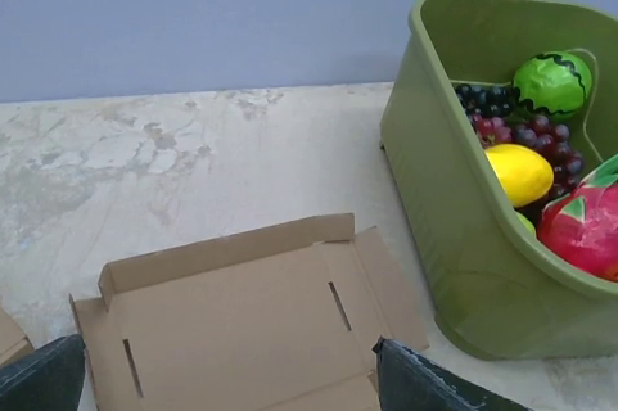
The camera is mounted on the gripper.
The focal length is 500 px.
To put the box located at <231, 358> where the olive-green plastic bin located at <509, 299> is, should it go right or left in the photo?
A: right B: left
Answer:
A
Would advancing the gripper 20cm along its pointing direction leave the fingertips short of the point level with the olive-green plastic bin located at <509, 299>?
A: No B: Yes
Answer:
A
